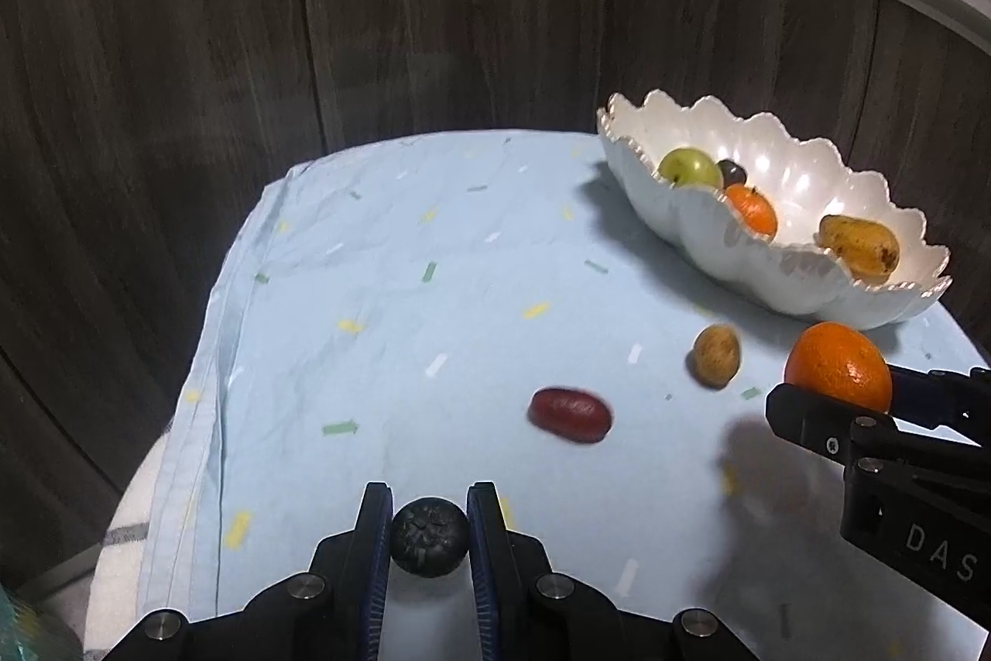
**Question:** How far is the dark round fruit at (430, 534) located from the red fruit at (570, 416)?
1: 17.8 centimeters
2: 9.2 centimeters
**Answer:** 2

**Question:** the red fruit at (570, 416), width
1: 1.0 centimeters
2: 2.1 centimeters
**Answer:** 2

